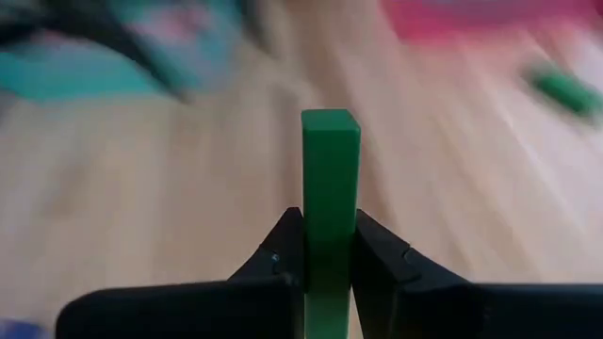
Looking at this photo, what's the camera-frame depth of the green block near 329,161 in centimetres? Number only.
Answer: 7.6
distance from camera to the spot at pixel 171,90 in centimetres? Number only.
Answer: 33.5
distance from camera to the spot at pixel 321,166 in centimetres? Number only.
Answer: 7.7
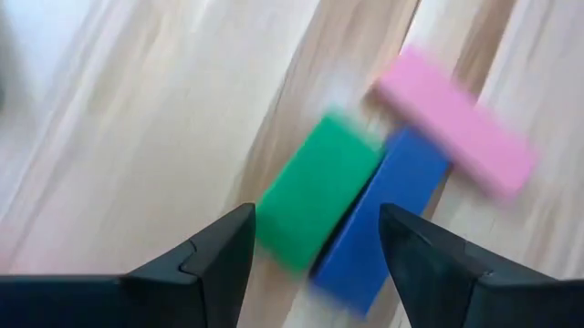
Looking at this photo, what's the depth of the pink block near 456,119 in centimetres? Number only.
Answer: 12.5
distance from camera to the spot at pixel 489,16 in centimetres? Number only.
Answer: 14.1
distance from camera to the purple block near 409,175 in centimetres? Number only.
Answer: 11.7
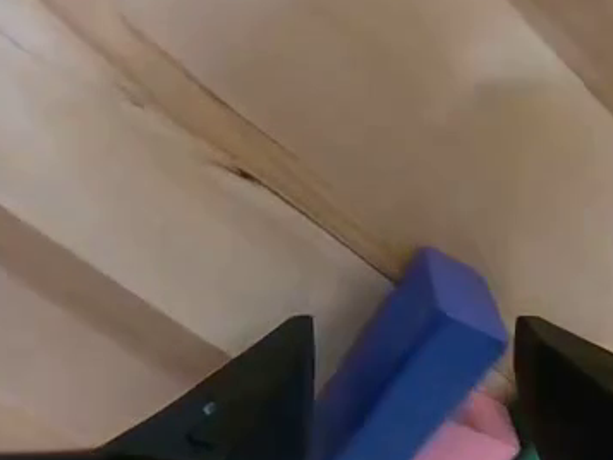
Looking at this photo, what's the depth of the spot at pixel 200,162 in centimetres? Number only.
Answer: 10.8
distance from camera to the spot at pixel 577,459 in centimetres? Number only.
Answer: 7.7
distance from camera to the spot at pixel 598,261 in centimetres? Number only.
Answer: 11.1
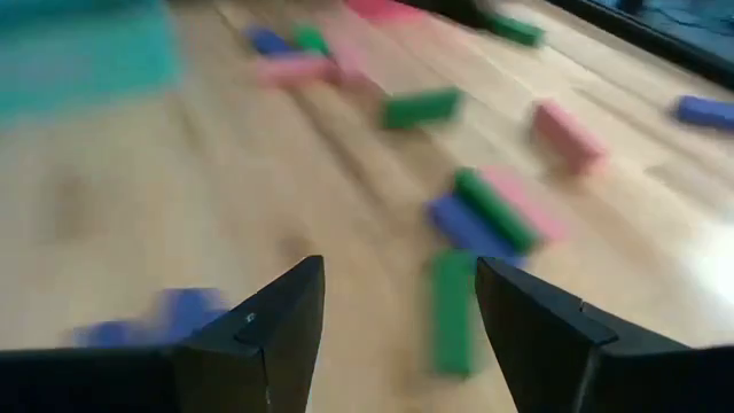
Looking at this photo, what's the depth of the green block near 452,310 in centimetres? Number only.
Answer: 21.5
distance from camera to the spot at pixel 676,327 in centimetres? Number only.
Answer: 22.7
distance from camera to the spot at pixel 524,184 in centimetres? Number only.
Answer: 29.8
